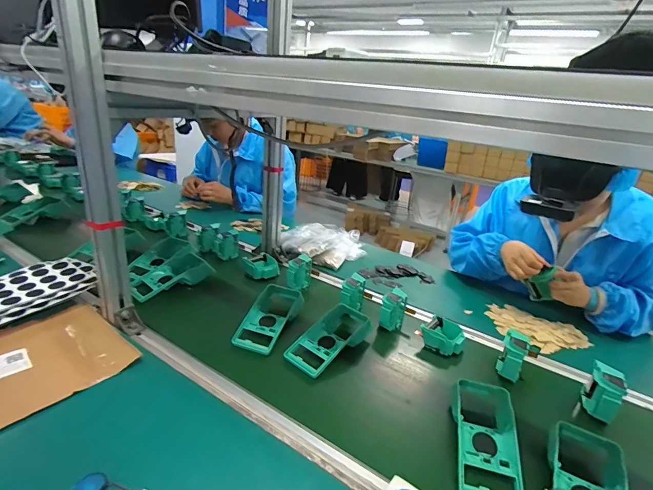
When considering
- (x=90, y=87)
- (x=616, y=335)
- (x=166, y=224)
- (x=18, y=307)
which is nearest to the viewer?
(x=90, y=87)

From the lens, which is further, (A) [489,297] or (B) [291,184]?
(B) [291,184]

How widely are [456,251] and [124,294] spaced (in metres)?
0.870

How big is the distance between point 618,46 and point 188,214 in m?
1.183

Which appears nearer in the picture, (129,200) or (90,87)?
(90,87)

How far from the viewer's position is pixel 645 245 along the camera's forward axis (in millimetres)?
863

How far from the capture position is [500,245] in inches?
37.98

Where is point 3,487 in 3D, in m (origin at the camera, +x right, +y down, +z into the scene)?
(-0.404, 0.303, 0.461)

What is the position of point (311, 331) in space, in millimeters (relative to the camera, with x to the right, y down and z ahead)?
(-30, 172, 731)

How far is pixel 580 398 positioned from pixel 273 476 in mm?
562

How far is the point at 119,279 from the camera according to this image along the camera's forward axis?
0.707 m

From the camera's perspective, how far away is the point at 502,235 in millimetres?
984

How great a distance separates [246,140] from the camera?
1.470 meters

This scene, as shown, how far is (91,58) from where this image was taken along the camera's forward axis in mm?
541

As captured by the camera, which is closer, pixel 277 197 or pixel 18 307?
pixel 18 307

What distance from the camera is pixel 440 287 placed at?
1.037 metres

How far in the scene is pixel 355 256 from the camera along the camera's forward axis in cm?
114.1

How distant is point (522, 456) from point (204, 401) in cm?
47.4

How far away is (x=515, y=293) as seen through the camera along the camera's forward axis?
3.419 ft

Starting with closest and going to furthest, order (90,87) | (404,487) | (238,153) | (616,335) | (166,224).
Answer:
(404,487) → (90,87) → (616,335) → (166,224) → (238,153)

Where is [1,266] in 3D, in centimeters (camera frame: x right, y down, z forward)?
(-80.7, 5.3, 91.6)

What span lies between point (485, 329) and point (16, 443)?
0.864m

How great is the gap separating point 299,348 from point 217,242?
1.482ft
